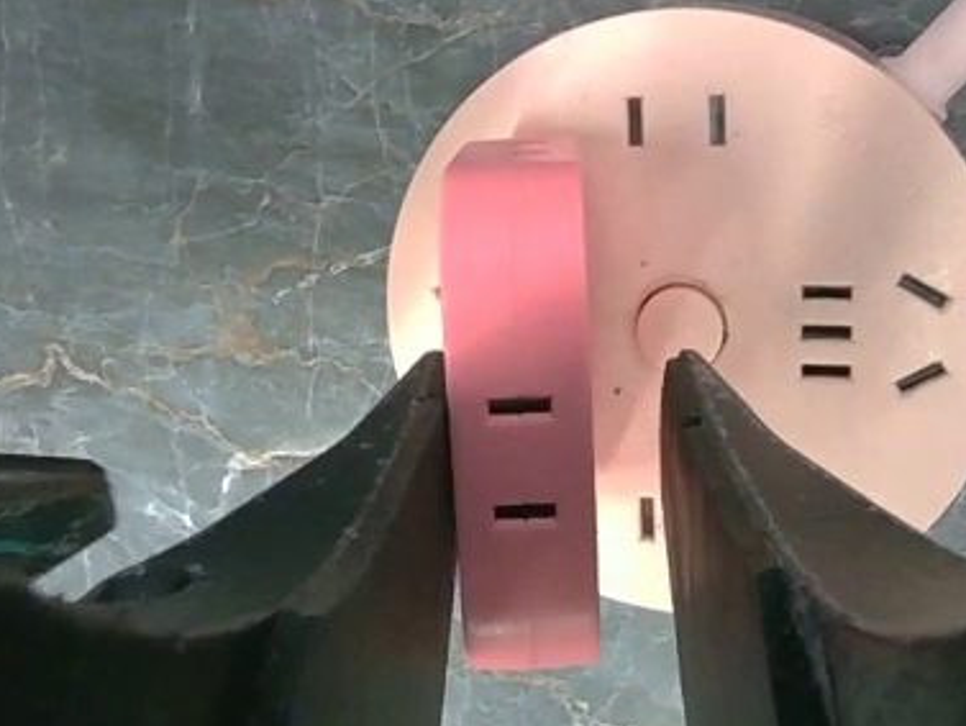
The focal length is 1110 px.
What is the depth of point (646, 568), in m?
0.167
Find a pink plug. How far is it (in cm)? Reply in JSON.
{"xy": [513, 270], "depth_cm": 12.4}
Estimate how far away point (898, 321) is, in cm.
16.3
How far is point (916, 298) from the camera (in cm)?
16.3
